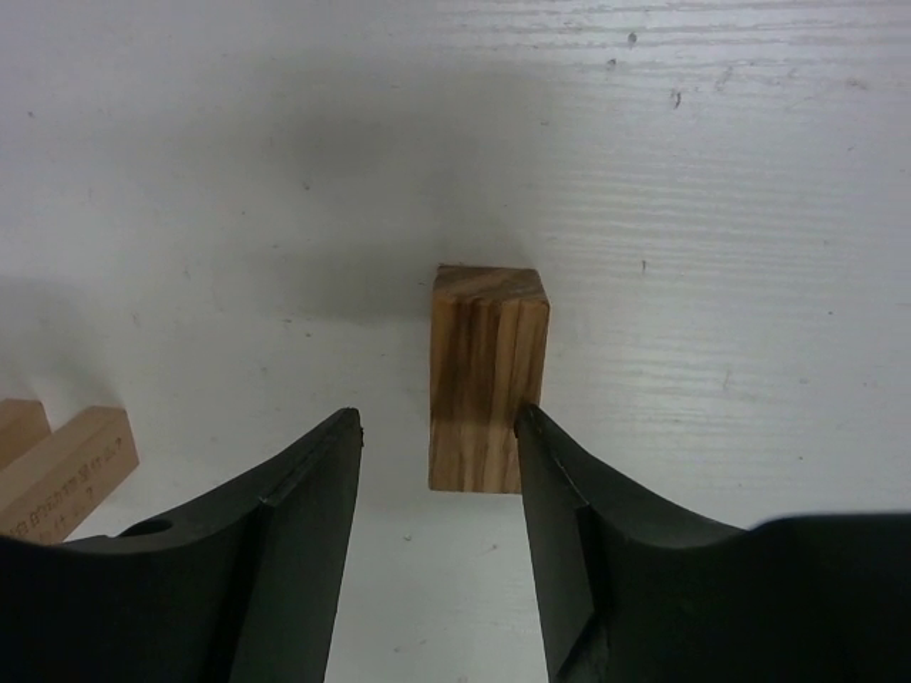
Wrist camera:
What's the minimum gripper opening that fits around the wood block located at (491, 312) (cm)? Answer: 2.9 centimeters
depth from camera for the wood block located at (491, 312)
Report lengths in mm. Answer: 141 millimeters
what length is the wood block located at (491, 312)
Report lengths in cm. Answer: 6.4 centimeters
